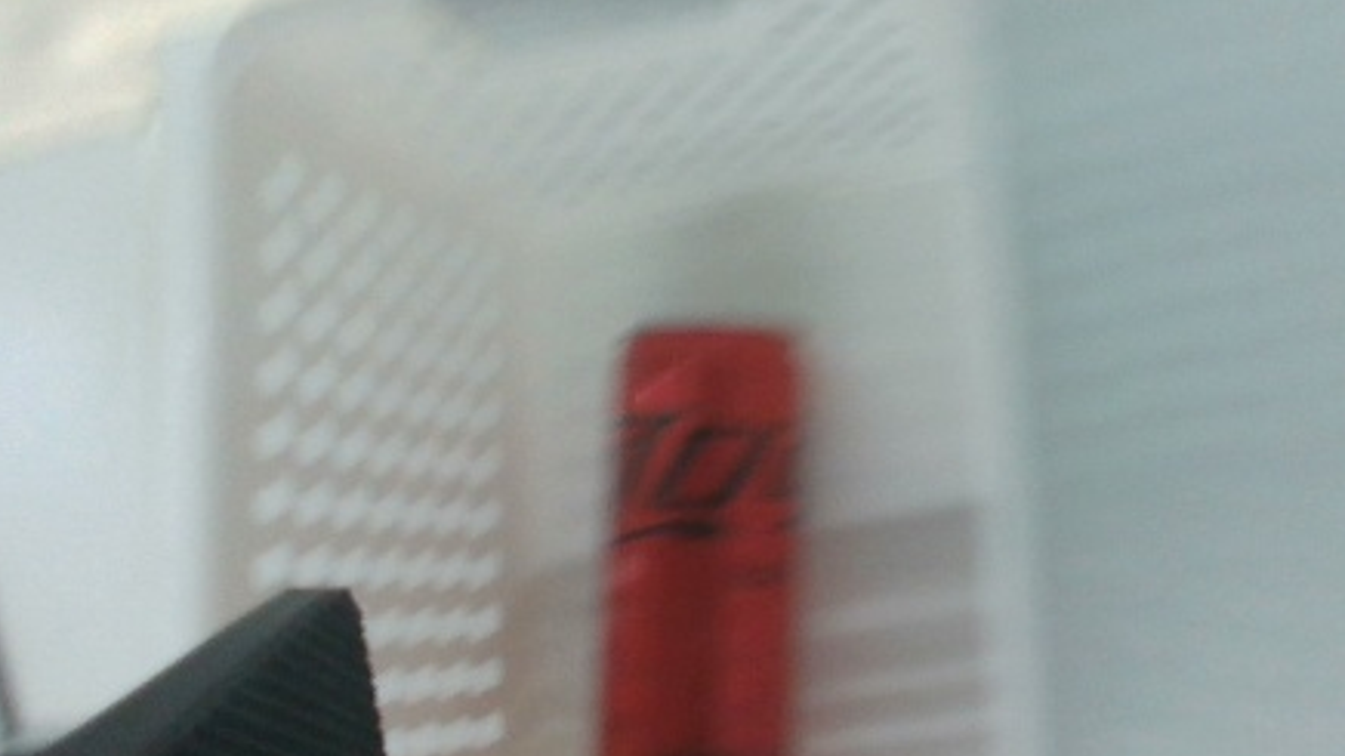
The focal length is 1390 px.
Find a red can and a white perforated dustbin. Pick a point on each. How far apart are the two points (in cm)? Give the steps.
Red can: pixel (698, 578), depth ≈ 36.3 cm
White perforated dustbin: pixel (337, 356), depth ≈ 35.2 cm
Offset across the image ≈ 10.6 cm
Depth offset = 36.3 - 35.2 = 1.1 cm
Total distance = √(offset across the image² + depth offset²) = √(10.6² + 1.1²) = 10.7 cm
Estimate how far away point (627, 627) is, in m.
0.360
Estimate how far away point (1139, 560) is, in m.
0.419
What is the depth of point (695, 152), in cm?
41.7
